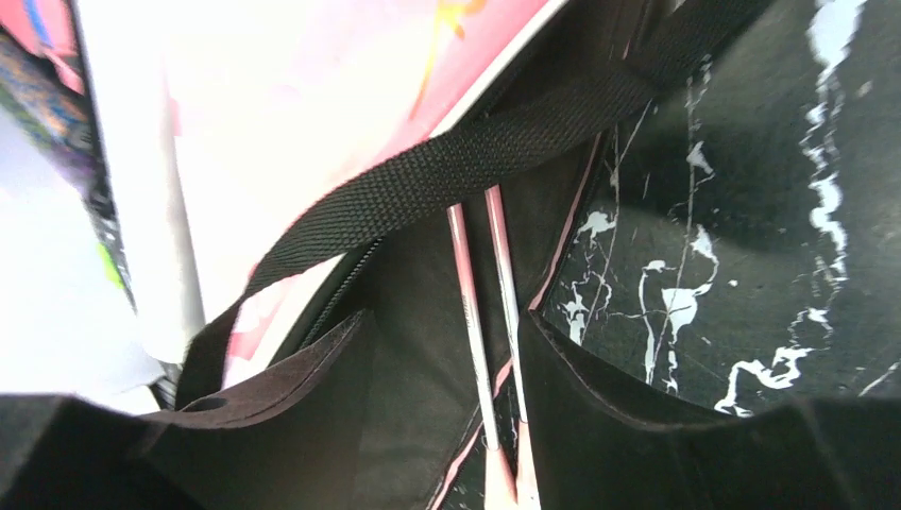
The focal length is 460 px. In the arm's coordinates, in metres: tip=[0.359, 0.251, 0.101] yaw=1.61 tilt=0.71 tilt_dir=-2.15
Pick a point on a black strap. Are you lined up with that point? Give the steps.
Black strap: pixel (489, 149)
Spot straight below the gripper: (555, 233)
Gap right in the image ~ 0.001 m
Gap up in the image ~ 0.052 m
Image right, in the arm's axes = (cos(yaw), sin(yaw)) = (cos(1.61), sin(1.61)) = (-0.039, 0.999)
Image up, in the arm's axes = (-sin(yaw), cos(yaw)) = (-0.999, -0.039)
Move = gap right * image right + gap up * image up = 0.001 * (-0.039, 0.999) + 0.052 * (-0.999, -0.039) = (-0.052, -0.001) m
New position = tip + move = (0.359, 0.251) + (-0.052, -0.001) = (0.307, 0.250) m
Length of the move = sqrt((-0.052)**2 + (-0.001)**2) = 0.052 m
Lined up (within 0.02 m)? 0.052 >= 0.02, so no
